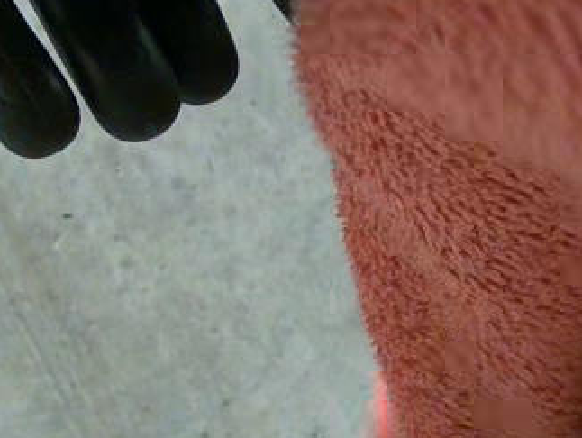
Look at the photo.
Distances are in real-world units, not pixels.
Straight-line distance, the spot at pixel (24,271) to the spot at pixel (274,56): 38 centimetres.
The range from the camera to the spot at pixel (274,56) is 83 centimetres.
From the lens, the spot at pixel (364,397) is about 88 centimetres away.
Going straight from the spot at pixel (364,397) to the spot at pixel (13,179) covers 48 centimetres.
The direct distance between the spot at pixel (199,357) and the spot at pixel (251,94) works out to 30 centimetres.
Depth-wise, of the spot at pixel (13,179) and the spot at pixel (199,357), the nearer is the spot at pixel (13,179).
